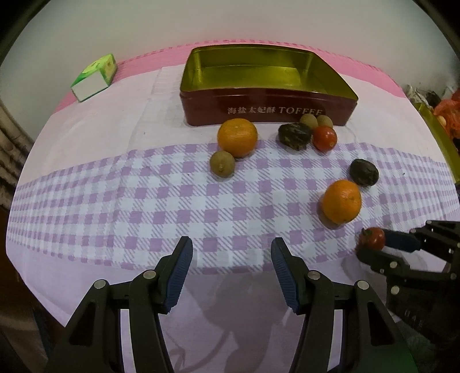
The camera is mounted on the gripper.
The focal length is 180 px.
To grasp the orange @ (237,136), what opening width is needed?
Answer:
4.0 centimeters.
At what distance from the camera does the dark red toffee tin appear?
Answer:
24.7 centimeters.
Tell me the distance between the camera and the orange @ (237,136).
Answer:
16.2 centimeters.
